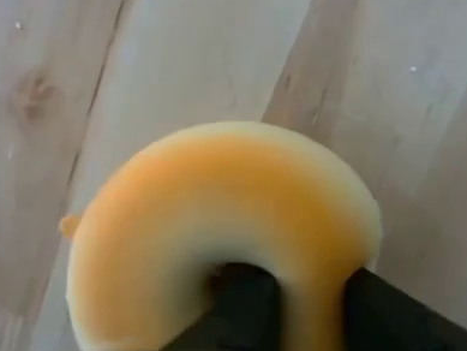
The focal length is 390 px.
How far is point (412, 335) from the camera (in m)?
0.066
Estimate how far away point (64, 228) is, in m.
0.122
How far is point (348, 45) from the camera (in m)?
0.102
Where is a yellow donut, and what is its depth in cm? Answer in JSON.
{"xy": [234, 192], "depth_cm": 8.8}
